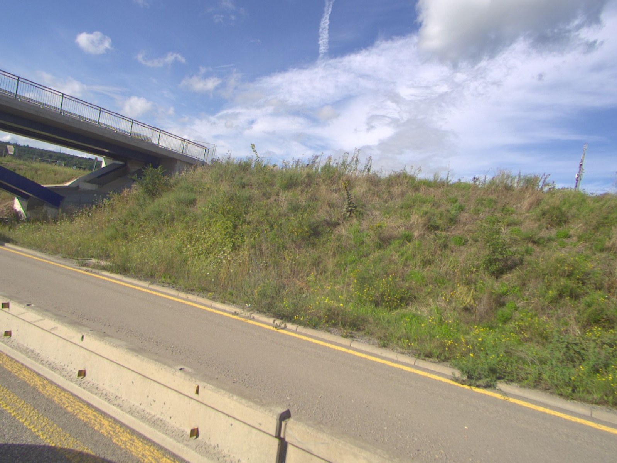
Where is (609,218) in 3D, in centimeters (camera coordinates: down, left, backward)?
(-34, -822, -1048)

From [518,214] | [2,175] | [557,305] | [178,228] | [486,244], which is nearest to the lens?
[557,305]

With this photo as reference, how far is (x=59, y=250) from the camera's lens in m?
12.1

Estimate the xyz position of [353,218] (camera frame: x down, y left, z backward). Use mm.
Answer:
(-448, -1574, -13317)

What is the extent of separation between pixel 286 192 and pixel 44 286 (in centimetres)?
1038

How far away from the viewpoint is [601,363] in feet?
17.6

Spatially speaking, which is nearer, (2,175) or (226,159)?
(226,159)

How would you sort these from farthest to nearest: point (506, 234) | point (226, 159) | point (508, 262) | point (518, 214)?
point (226, 159) > point (518, 214) > point (506, 234) > point (508, 262)

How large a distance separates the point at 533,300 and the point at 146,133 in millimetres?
29399

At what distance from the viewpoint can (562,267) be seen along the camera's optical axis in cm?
846

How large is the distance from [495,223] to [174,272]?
29.4ft

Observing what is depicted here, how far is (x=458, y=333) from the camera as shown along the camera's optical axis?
6738mm

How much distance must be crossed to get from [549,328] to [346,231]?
619cm

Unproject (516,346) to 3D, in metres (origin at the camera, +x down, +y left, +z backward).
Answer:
(1.83, -3.45, -6.30)

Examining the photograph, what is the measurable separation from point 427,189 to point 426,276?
20.4 feet

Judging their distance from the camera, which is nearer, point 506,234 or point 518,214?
point 506,234

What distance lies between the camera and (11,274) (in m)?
7.83

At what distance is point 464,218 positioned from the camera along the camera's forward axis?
1144 centimetres

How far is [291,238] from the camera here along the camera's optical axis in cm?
1194

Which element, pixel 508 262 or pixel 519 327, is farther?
pixel 508 262

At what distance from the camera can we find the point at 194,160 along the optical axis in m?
34.1

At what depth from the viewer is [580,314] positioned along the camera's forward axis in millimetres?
7239

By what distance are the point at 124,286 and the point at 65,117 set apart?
2202cm
